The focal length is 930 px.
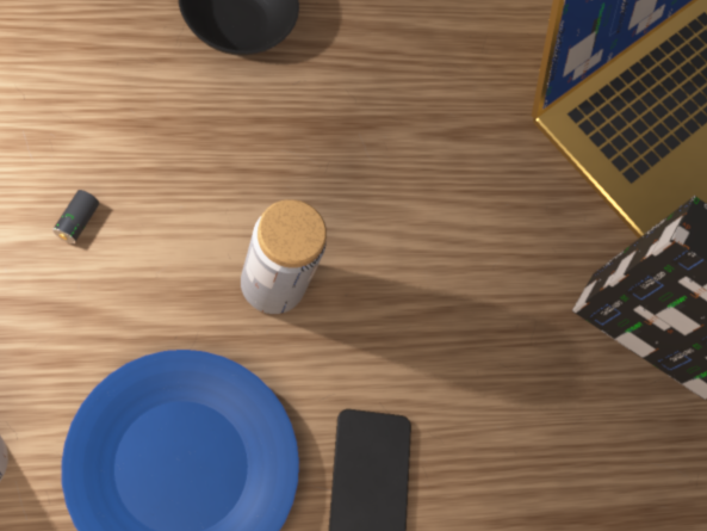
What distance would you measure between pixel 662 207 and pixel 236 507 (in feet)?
1.949

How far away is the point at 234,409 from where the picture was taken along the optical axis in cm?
91.3

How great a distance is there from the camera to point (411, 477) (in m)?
0.934

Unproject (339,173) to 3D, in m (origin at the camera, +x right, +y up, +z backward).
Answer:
(-0.016, 0.102, -1.037)

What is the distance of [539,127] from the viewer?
1.107 m

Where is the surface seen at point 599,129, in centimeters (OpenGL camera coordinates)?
(29.0, 16.0, -111.5)

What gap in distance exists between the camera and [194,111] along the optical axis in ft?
3.370

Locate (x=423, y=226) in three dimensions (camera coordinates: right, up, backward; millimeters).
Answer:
(78, 43, -1036)

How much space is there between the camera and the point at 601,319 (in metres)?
1.015

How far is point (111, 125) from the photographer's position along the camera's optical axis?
1.001 m

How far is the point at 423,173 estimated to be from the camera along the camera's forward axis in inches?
41.70

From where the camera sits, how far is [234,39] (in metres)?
1.065

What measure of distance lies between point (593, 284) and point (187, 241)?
0.439 m

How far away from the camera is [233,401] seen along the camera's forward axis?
913 millimetres

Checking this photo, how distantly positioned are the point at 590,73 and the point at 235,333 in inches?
20.99
